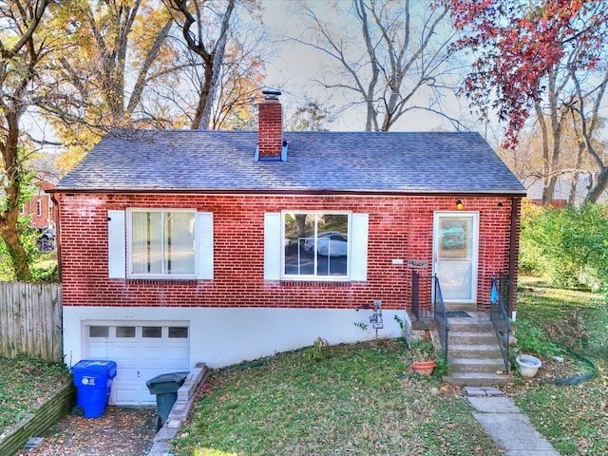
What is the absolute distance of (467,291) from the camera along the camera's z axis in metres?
8.68

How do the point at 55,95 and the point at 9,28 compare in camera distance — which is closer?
the point at 55,95

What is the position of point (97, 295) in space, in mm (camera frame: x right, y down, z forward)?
(-4367, 1436, 8711)

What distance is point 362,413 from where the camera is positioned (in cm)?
589

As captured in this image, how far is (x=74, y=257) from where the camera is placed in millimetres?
8656

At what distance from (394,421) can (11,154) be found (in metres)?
12.1

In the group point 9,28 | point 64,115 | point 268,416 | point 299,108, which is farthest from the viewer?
point 299,108

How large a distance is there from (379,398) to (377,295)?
263 centimetres

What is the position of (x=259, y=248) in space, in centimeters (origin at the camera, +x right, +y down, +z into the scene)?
(-92, 43, 862)

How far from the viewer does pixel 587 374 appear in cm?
700

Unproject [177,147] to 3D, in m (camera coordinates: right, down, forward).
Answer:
(-3.15, -2.00, 10.25)

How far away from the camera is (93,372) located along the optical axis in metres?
8.16

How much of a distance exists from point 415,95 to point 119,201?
18066 mm

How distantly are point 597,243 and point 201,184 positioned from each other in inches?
419

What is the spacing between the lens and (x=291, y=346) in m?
8.70

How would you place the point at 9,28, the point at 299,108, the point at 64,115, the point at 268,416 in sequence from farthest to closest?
the point at 299,108, the point at 9,28, the point at 64,115, the point at 268,416

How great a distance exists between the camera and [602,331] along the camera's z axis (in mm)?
9133

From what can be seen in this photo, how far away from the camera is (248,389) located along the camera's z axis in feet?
24.0

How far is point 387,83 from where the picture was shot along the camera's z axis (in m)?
22.5

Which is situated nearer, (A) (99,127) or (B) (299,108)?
(A) (99,127)

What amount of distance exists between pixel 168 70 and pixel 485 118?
1738 centimetres

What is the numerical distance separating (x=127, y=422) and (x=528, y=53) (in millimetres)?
9400

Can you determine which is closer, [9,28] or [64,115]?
[64,115]
